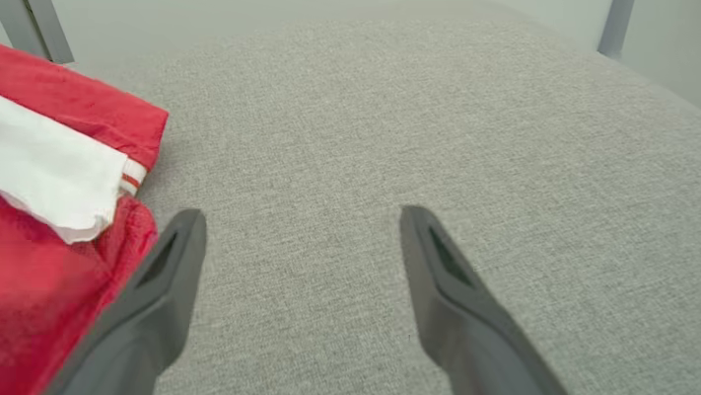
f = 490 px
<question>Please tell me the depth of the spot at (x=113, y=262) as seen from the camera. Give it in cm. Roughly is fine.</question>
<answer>21 cm.</answer>
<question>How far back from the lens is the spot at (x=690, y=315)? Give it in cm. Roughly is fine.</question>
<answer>22 cm.</answer>
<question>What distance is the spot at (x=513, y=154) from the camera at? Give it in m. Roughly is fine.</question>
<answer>0.29 m.</answer>
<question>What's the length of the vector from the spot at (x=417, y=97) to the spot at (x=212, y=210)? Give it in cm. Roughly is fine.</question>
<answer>16 cm.</answer>
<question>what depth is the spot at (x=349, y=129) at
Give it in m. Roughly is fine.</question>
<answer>0.30 m.</answer>
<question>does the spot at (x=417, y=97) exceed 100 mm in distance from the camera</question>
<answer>Yes.</answer>
